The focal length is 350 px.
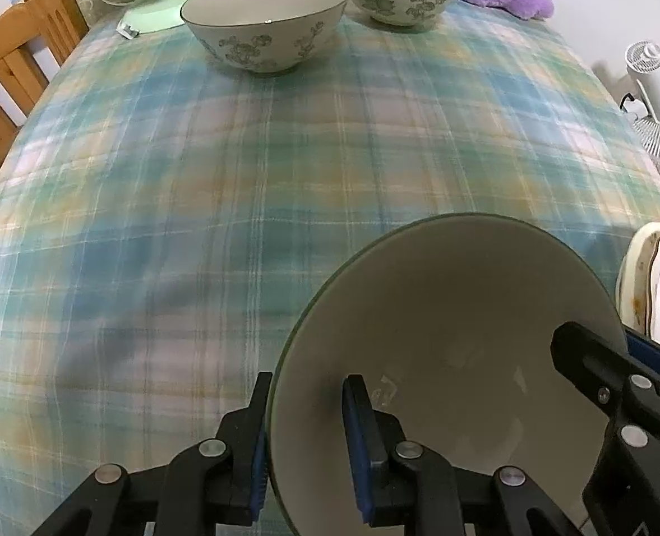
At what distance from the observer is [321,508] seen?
0.278 feet

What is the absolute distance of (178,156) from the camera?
20.9cm

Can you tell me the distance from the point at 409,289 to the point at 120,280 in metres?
0.158

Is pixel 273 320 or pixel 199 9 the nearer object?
pixel 273 320

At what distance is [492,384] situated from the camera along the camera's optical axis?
121mm

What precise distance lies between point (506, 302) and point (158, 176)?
0.210 meters

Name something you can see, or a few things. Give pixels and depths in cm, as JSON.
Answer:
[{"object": "plaid table", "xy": [305, 155], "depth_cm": 21.0}]

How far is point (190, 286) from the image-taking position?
0.172 meters

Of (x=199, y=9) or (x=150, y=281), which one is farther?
(x=199, y=9)

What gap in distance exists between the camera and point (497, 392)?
0.394 ft

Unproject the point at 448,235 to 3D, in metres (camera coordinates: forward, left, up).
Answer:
(0.106, -0.038, 0.011)

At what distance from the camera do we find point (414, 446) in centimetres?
7.3

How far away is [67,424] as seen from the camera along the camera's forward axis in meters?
0.136

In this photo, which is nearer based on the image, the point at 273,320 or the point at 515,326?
the point at 515,326

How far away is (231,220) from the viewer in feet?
0.620

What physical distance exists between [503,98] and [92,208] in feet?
1.117

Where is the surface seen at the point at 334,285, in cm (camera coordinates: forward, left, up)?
(9.8, -0.1, -0.5)

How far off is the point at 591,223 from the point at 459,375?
0.610 feet
